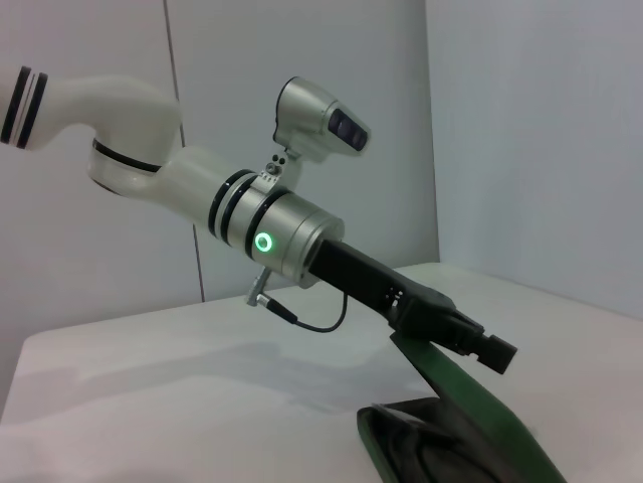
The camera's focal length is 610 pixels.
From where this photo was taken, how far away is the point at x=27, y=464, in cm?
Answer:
approximately 45 cm
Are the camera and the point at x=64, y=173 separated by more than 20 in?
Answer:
yes
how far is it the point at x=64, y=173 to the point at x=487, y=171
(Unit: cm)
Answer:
approximately 55 cm
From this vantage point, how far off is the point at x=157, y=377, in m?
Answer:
approximately 0.60 m
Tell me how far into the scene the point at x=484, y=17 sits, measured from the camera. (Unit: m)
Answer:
approximately 0.80 m
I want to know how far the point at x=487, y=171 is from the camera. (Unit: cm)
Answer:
approximately 84 cm
